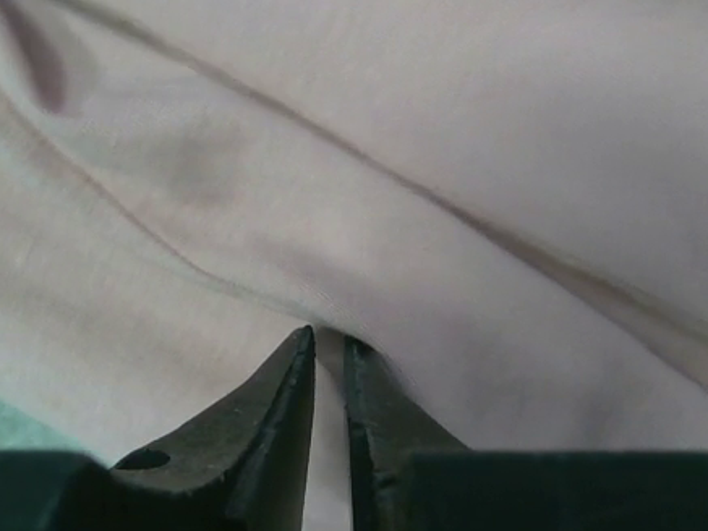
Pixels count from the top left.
Taking depth into account, what's the distance between point [336, 408] and point [238, 280], in mm? Number only.
Answer:
42
what's the real distance point [618, 62] to point [166, 392]
In mm, please. Number only.
Answer:
133
How far is point [166, 392] from me, looking through this camera, in mm? Number only.
Answer:
167
What distance separates point [101, 47] from point [161, 41], in mm? Number only.
Answer:
17
Guess how far point [161, 41] is from the lens. In mm, please. Number only.
Answer:
147
Let me know the depth of point [101, 47]. In mm, please. Number only.
Answer:
153
